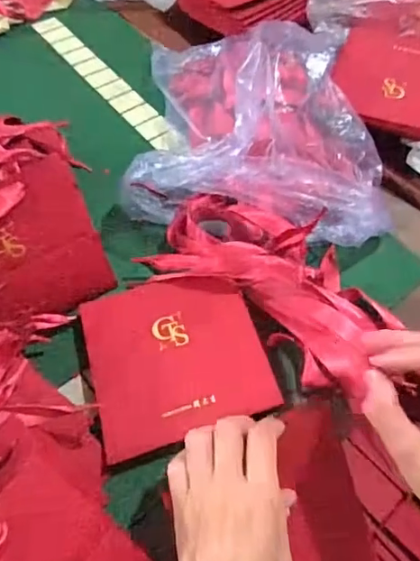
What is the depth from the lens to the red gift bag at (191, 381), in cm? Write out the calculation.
Opposite edges: (91, 387), (256, 328)
True size across the line of sight ~ 14.7 cm
Apparent size = sqrt((256 - 91)**2 + (387 - 328)**2) = 175 px
Focal length ~ 510 px
Distance = focal length * true size / apparent size = 510 * 14.7 / 175 = 42.8 cm
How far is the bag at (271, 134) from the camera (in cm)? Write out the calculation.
Opposite edges: (121, 178), (381, 178)
True size across the line of sight ~ 28.7 cm
Apparent size = 381 - 121 = 260 px
Distance = focal length * true size / apparent size = 510 * 28.7 / 260 = 56.3 cm
